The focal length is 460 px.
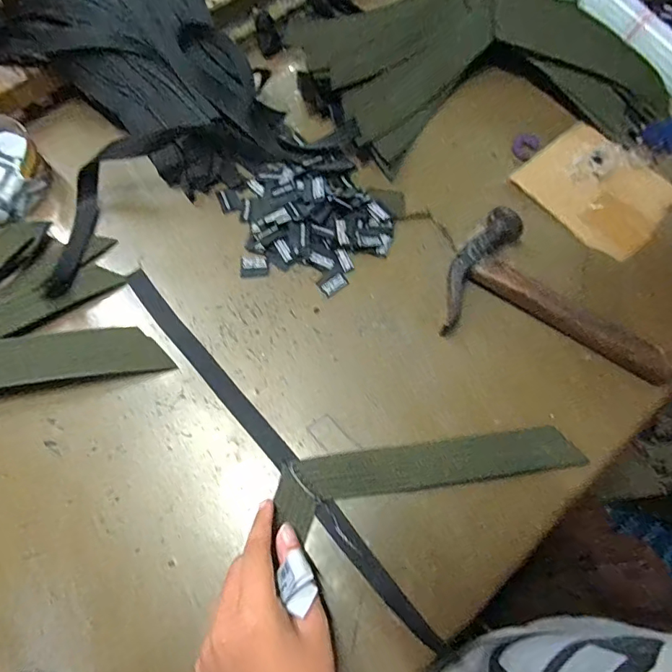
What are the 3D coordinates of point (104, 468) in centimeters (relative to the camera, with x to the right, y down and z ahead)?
(-17.1, 9.9, 33.2)

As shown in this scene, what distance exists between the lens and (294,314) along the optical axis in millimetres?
390

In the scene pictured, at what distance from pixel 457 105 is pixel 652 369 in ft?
1.031

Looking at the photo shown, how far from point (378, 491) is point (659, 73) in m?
0.517

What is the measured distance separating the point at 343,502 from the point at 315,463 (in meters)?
0.035

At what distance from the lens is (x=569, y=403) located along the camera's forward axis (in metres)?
0.367

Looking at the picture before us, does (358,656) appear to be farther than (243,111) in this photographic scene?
No

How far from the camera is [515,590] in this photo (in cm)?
40.8

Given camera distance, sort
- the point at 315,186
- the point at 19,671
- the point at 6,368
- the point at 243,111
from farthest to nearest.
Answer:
the point at 243,111 → the point at 315,186 → the point at 6,368 → the point at 19,671

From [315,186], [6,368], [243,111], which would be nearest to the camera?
[6,368]

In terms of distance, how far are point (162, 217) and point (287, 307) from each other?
0.150 meters

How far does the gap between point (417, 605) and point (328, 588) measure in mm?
61

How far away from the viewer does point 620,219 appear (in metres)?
0.434

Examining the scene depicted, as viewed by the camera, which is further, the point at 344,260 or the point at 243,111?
the point at 243,111

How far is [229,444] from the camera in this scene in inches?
13.49

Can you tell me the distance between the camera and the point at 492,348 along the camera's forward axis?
15.12 inches

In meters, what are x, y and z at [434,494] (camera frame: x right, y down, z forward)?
(0.072, 0.117, 0.334)

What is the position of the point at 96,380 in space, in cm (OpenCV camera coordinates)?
(-19.1, 3.6, 36.1)

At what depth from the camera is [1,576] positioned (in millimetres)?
301

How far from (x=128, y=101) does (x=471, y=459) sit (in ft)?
1.422

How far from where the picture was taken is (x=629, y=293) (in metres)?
0.402

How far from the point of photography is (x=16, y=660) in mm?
283

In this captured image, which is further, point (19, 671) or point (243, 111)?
point (243, 111)
